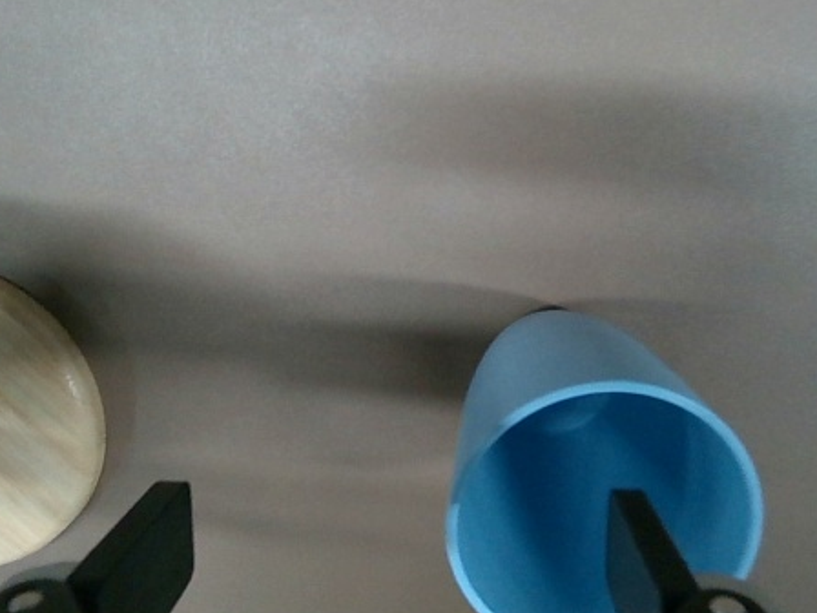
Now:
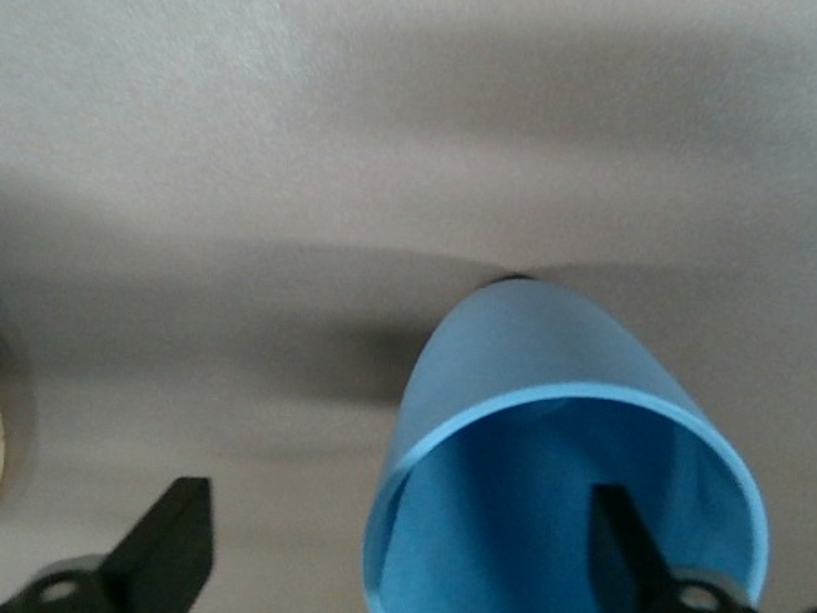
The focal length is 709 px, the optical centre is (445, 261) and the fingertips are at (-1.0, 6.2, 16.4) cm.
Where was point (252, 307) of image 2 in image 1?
[326, 327]
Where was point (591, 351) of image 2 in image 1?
[624, 363]
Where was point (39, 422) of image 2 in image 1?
[136, 426]
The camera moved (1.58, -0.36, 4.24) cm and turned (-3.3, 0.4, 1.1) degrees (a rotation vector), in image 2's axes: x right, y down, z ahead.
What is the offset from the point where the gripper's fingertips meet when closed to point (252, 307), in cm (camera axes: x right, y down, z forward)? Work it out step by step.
Match in image 1: (326, 327)
Lens distortion: small
With the camera's turn undone = (326, 327) rotated by (3.3, -0.4, -1.1) degrees = (322, 288)
Shift in x = 322 − 252 = 70 px
Pixels from centre = 322 − 445 = -123 px
Depth = (focal length × move right − pixels from centre × move ahead) / shift = (709 × 1.58 − (-123) × 4.24) / 70 = (1120.22 − (-521.52)) / 70 = 1641.74 / 70 = 23.5 cm
Right of the camera = (x − centre x) × depth / focal length = (252 − 445) × 23.5 / 709 = -6.4 cm
Down from the camera = (y − centre y) × depth / focal length = (307 − 261) × 23.5 / 709 = 1.5 cm
Offset = (right, down, depth) − fingertips = (-6.4, 1.5, 23.5) − (-1.0, 6.2, 16.4) = (-5.4, -4.7, 7.1) cm
Is that point where the fingertips would close? no
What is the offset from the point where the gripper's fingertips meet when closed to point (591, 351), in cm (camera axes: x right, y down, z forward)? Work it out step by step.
Match in image 1: (624, 363)
Lens distortion: small
With the camera's turn undone = (624, 363) rotated by (3.3, -0.4, -1.1) degrees = (619, 318)
Shift in y = 318 − 351 = -33 px
Pixels from centre = 318 − 261 = 57 px
Depth = (focal length × move down − pixels from centre × move ahead) / shift = (709 × (-0.36) − 57 × 4.24) / (-33) = (-255.24 − 241.68) / (-33) = -496.92 / (-33) = 15.1 cm
Right of the camera = (x − centre x) × depth / focal length = (591 − 445) × 15.1 / 709 = 3.1 cm
Down from the camera = (y − centre y) × depth / focal length = (351 − 261) × 15.1 / 709 = 1.9 cm
Offset = (right, down, depth) − fingertips = (3.1, 1.9, 15.1) − (-1.0, 6.2, 16.4) = (4.1, -4.3, -1.3) cm
Is that point where the fingertips would close? no
